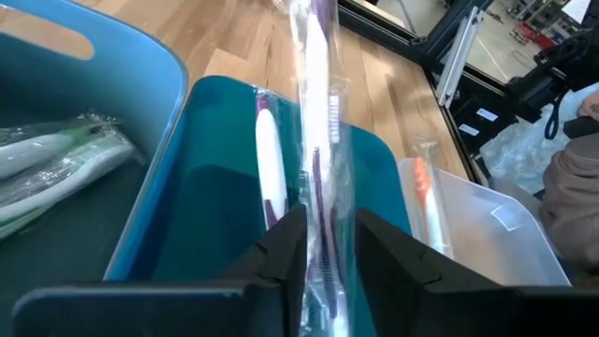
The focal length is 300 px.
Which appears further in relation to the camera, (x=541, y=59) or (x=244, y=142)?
(x=541, y=59)

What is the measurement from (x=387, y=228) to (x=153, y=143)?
0.15 meters

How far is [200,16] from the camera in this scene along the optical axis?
32.0 centimetres

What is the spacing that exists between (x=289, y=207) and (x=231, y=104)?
0.234 feet

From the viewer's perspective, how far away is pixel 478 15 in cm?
45.0

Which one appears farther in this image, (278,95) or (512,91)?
(512,91)

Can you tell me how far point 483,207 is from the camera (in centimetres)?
23.6

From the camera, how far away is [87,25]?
147mm

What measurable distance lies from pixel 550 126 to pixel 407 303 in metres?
0.72

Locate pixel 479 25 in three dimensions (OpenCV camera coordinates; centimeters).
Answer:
(27.1, -22.2, 45.7)

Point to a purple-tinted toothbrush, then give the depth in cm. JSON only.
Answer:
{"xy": [323, 122], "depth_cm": 10.0}

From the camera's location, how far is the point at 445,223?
18.4cm

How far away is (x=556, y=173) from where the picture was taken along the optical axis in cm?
54.1

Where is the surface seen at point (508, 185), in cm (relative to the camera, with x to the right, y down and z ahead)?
(44.2, 3.1, 64.2)

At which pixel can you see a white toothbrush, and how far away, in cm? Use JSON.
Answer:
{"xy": [269, 159], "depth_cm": 16.1}

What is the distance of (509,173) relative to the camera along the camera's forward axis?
6.493ft

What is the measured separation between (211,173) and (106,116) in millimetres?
72

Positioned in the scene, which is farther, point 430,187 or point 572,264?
point 572,264

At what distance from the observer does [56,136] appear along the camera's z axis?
150 mm
